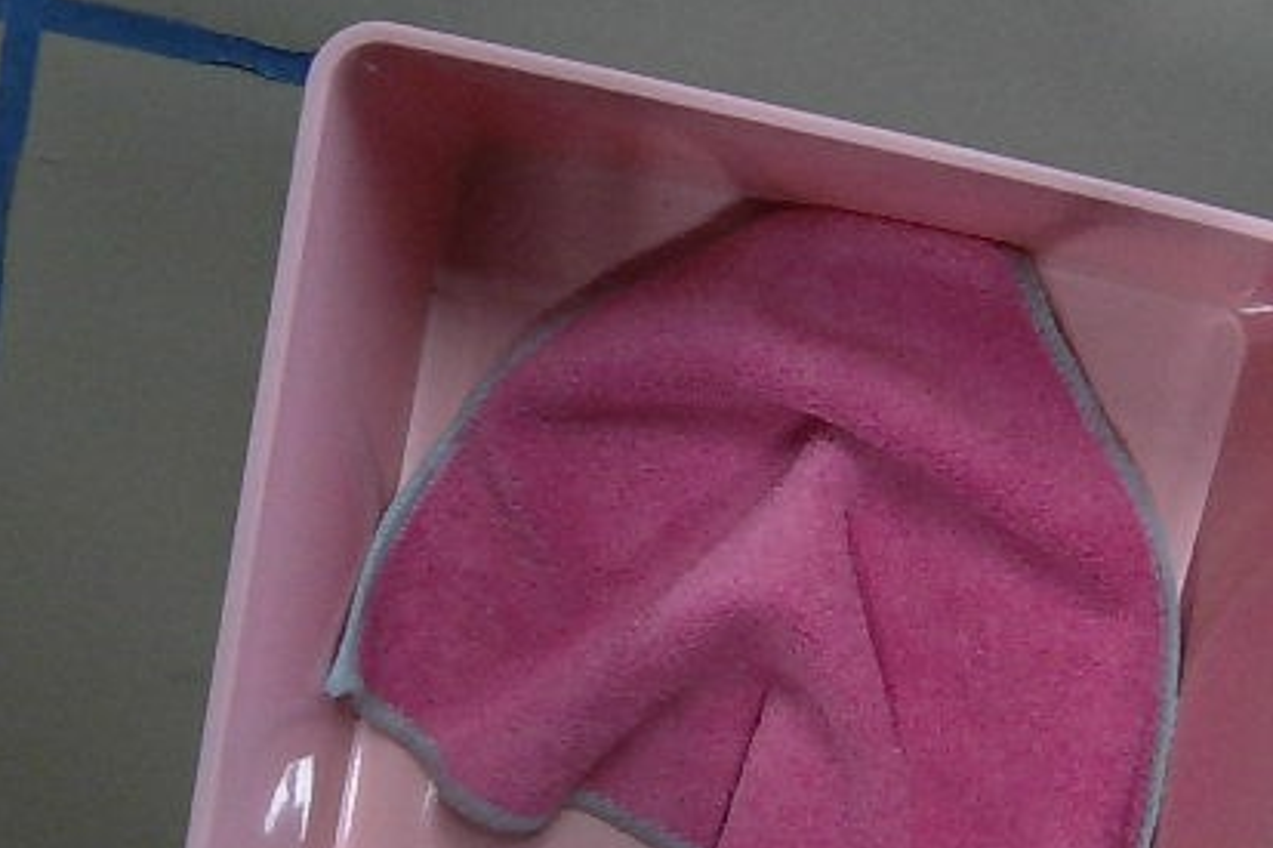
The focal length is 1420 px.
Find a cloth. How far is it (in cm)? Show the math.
Location: (784, 593)
Opposite edges: (406, 746), (1137, 493)
Size in pixels = sqrt((1137 - 406)**2 + (746 - 493)**2) = 774 px
Physical size ~ 21.7 cm
Depth = focal length * physical size / size in pixels = 1420 * 21.7 / 774 = 39.8 cm
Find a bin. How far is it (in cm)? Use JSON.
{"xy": [294, 720], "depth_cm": 35.1}
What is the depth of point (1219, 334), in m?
0.40
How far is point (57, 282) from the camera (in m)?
0.39
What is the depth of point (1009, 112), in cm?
39.2
